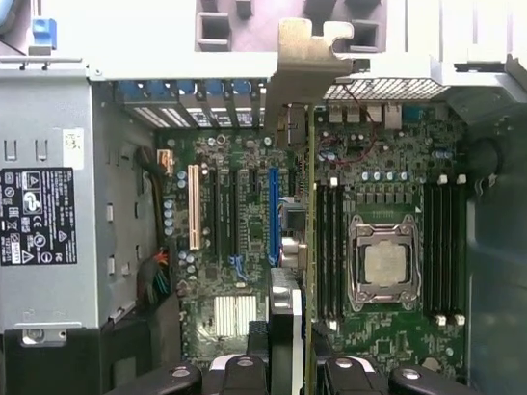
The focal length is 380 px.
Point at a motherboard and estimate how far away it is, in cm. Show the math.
Pixel: (389, 302)
Opposite edges: (166, 241), (464, 241)
Size in the image = 464 − 166 = 298 px
Actual size ≈ 31.6 cm
Distance = focal length × actual size ÷ size in the image = 380 × 31.6 ÷ 298 = 40.3 cm
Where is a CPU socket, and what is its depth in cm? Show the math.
Pixel: (382, 249)
Opposite edges: (384, 223), (384, 302)
Size in the image = 302 − 223 = 79 px
Actual size ≈ 8.3 cm
Distance = focal length × actual size ÷ size in the image = 380 × 8.3 ÷ 79 = 39.9 cm
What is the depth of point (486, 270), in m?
0.37
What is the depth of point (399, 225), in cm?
39.9
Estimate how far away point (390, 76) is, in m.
0.25
